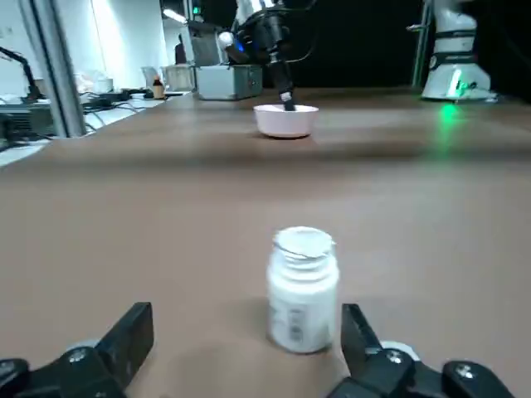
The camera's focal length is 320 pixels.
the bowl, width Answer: It measures about 47 millimeters.
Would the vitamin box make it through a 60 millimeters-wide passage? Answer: yes
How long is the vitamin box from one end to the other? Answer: Best guess, 63 millimeters.
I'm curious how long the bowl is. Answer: Roughly 102 millimeters.
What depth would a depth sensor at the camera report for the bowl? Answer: 555 millimeters.
